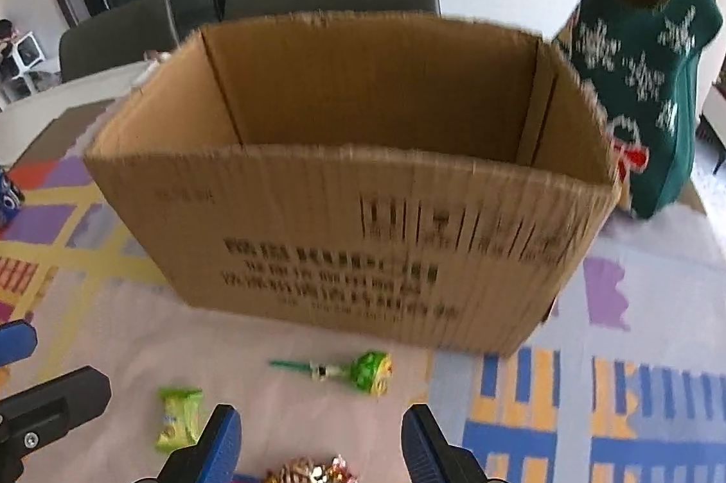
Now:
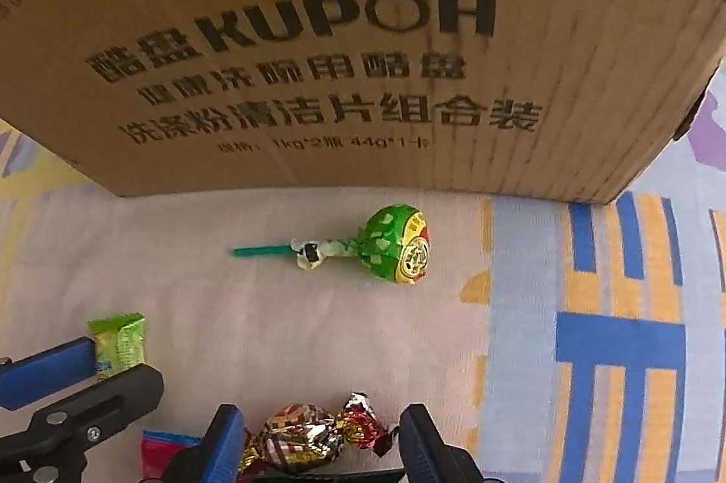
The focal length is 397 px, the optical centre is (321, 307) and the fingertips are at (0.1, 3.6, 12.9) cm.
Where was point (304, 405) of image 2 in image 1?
[308, 457]
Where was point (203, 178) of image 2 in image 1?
[257, 309]
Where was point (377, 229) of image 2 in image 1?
[363, 363]
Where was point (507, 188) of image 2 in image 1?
[443, 344]
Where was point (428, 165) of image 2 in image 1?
[398, 329]
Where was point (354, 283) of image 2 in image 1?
[344, 393]
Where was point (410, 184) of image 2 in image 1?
[385, 337]
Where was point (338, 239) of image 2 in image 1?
[339, 365]
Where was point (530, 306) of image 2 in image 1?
[449, 415]
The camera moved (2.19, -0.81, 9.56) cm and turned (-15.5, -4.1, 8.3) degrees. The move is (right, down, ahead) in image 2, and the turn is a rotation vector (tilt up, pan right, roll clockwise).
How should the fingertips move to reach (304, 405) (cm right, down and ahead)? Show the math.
Match in image 1: (308, 457)
Lens distortion: too large to triangulate
Depth ≈ 12.9 cm
Right of the camera = (x - centre x) × depth / focal length = (304 - 321) × 12.9 / 397 = -0.6 cm
Down from the camera = (y - centre y) × depth / focal length = (405 - 307) × 12.9 / 397 = 3.2 cm
From the fingertips = (right, down, depth) - fingertips = (-0.6, 3.2, 12.9) - (0.1, 3.6, 12.9) = (-0.7, -0.4, 0.0) cm
Between the fingers? yes
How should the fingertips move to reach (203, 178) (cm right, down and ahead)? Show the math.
Match in image 1: (257, 309)
Lens distortion: too large to triangulate
Depth ≈ 15.7 cm
Right of the camera ≈ -5.0 cm
Down from the camera ≈ -5.5 cm
From the fingertips = (right, down, depth) - fingertips = (-5.0, -5.5, 15.7) - (0.1, 3.6, 12.9) = (-5.1, -9.1, 2.8) cm
Between the fingers? no
